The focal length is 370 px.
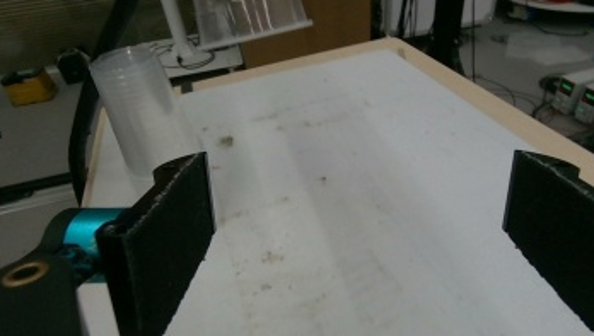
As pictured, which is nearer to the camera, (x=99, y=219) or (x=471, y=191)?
(x=99, y=219)

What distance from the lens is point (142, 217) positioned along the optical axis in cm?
6.8

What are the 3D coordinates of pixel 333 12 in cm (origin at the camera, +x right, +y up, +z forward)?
(19.5, 81.8, 191.4)

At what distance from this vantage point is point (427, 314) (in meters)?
0.28

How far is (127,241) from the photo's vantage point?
63 millimetres

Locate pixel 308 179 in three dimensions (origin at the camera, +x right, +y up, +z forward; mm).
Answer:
(13, -13, 420)

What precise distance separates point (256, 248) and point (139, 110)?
0.16 metres

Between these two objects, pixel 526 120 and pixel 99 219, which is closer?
pixel 99 219

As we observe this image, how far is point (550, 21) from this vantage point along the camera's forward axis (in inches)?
93.42

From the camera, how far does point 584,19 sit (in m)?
2.32

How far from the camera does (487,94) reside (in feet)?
1.80

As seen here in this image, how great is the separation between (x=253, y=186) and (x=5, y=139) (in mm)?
2291

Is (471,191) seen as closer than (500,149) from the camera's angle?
Yes

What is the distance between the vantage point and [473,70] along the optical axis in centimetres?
193.7

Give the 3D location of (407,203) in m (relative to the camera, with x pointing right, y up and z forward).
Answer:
(0.112, -0.036, 0.372)

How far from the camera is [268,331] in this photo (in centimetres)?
29.0

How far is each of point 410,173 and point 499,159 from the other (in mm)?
104

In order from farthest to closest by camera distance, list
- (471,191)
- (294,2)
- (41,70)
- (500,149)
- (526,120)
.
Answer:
(41,70) > (526,120) > (500,149) > (471,191) > (294,2)

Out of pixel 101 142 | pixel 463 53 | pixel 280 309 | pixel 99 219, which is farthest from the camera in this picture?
pixel 463 53

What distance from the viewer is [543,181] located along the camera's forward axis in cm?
8.0

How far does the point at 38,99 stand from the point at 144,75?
267.9 cm

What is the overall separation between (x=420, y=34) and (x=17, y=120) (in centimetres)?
236.9

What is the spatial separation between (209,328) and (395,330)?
0.14 meters
